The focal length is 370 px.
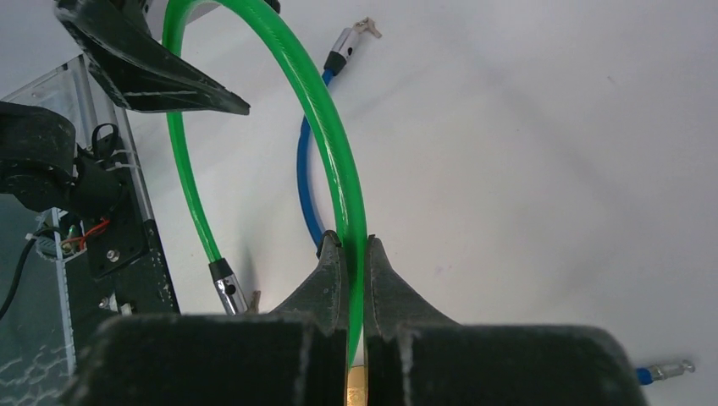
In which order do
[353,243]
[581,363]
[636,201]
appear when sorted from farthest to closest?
[636,201], [353,243], [581,363]

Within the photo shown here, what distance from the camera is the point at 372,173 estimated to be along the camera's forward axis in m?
0.402

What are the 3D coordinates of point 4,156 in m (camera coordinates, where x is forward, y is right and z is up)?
(0.328, -0.324, 0.043)

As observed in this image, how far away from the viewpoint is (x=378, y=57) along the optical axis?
464mm

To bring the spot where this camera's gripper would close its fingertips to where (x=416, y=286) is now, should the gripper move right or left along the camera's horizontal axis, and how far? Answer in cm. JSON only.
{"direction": "right", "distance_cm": 5.4}

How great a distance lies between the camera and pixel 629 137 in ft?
1.174

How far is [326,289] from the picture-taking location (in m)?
0.091

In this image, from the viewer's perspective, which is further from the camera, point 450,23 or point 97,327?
point 450,23

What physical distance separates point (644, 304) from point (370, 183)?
269 millimetres

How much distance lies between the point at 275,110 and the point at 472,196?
26.7 cm

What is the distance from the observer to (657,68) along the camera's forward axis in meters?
0.380

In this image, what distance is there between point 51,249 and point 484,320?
518 millimetres

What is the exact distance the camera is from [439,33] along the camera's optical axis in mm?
458

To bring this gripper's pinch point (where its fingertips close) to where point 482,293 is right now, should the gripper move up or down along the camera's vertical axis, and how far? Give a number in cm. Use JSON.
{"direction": "down", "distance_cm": 6.6}

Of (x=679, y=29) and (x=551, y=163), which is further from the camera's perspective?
(x=679, y=29)

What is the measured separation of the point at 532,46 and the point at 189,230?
0.455 metres

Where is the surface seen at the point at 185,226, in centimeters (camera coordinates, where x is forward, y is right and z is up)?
(42.8, -20.8, -2.7)

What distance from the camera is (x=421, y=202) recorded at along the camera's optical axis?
37.7 centimetres

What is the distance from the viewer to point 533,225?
0.345 m

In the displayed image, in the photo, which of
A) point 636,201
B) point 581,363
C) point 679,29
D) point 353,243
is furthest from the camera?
point 679,29

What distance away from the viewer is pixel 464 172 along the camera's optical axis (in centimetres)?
38.0

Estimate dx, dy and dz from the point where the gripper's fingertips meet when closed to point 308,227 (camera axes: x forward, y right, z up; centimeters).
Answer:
(23.7, -5.5, -0.8)

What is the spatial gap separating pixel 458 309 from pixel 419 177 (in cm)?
14.0

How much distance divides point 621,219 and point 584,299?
0.084 meters

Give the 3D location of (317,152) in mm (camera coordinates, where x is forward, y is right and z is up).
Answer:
(429, -53, 59)

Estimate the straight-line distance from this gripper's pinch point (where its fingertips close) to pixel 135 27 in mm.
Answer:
171

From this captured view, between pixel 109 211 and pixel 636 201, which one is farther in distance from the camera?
pixel 109 211
